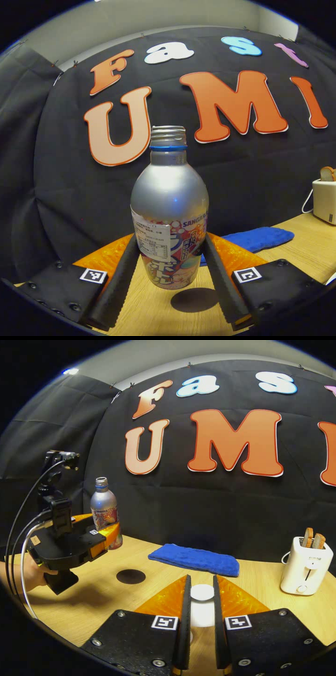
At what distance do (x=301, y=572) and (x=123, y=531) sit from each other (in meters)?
0.896

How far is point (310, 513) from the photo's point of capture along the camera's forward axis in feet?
1.199

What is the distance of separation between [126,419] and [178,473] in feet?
2.179

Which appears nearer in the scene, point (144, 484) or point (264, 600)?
point (264, 600)

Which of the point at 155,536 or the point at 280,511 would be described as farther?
the point at 155,536

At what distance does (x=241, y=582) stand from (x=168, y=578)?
0.787 ft

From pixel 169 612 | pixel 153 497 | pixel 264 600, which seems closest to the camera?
pixel 169 612

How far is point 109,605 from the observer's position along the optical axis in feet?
0.936

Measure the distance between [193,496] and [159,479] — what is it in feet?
0.630

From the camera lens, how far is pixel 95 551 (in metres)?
0.252

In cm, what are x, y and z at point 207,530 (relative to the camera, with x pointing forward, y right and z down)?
(60.4, 16.1, 10.6)

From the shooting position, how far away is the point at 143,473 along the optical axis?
743 millimetres

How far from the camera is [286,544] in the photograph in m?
0.436

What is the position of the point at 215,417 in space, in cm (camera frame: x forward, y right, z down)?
(49.0, 17.0, -42.9)

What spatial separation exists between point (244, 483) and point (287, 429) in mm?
310

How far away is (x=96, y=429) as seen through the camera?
3.423 ft

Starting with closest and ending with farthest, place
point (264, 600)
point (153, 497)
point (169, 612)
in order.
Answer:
point (169, 612) → point (264, 600) → point (153, 497)

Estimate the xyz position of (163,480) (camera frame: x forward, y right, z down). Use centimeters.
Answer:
(66.9, -2.3, -14.2)

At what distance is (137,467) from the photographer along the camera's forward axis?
772 mm

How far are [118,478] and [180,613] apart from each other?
0.870 m

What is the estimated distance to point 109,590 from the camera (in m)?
0.361

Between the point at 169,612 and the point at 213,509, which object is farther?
the point at 213,509

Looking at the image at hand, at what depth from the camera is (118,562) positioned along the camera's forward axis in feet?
1.832
